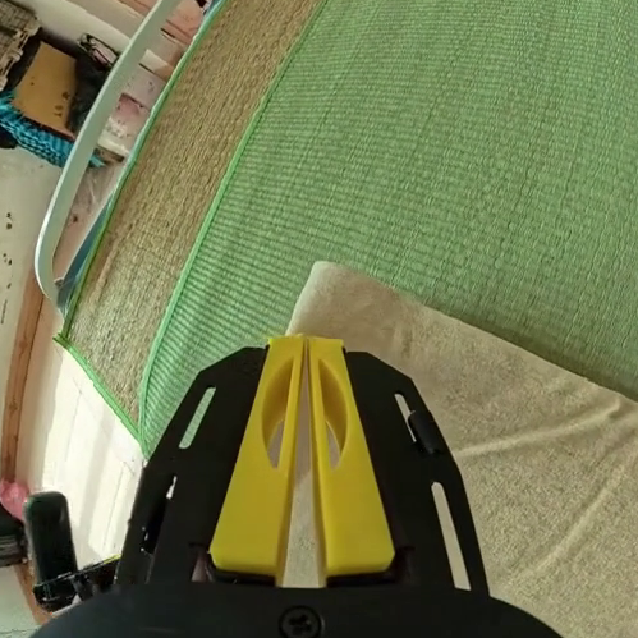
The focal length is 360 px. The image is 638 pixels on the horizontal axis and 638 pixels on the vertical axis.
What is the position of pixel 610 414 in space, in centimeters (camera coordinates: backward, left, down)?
(-16.8, -17.3, 5.3)

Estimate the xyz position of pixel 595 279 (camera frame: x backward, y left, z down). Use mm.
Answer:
(-188, -173, -28)

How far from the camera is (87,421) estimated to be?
155.9 centimetres

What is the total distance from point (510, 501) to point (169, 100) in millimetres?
650

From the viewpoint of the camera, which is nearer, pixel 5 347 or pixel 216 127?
pixel 216 127

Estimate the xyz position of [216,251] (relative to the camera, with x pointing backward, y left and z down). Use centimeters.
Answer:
(-35.6, 10.4, -7.0)

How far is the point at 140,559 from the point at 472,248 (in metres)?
0.246

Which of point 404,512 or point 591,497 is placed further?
point 591,497

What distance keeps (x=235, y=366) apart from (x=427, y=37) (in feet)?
1.157

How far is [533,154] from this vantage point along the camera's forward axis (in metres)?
0.218

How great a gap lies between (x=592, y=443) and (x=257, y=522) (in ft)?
0.687

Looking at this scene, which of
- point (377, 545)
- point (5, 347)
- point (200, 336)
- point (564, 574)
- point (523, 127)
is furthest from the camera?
point (5, 347)

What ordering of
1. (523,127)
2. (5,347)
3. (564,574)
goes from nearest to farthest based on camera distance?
(564,574)
(523,127)
(5,347)

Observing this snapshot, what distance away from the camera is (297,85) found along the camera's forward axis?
1.138 feet

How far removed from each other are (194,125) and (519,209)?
0.413m

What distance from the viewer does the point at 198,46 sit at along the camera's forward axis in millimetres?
479

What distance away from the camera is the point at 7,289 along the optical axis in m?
1.864

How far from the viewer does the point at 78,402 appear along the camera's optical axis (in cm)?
162.8

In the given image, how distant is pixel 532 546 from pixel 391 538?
0.195 metres

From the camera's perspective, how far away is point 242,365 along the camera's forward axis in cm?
10.3

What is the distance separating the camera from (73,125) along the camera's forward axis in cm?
136.9

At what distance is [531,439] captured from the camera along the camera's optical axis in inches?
7.43

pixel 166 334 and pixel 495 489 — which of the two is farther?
pixel 166 334
